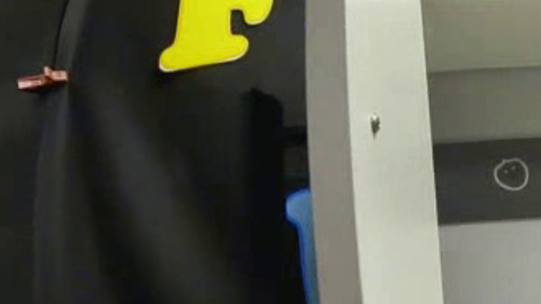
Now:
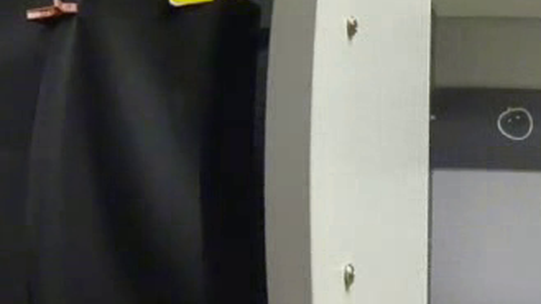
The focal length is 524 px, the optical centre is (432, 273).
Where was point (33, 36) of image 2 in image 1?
[26, 107]
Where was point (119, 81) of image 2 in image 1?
[116, 150]
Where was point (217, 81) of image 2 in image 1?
[212, 146]
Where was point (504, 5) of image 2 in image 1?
[489, 57]
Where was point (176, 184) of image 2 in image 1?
[182, 251]
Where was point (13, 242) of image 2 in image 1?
out of view
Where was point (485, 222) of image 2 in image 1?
[492, 273]
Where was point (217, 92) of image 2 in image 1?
[215, 158]
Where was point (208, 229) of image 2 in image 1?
[217, 293]
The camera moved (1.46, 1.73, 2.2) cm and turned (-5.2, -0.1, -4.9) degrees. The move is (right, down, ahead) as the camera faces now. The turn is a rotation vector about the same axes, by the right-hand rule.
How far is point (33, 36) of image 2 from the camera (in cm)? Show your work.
Same point in image 1: (26, 107)
Lens distortion: too large to triangulate
Depth by eye ≈ 68.3 cm
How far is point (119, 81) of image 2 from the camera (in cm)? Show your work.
Same point in image 1: (116, 150)
Lens distortion: too large to triangulate
Depth by eye ≈ 80.0 cm
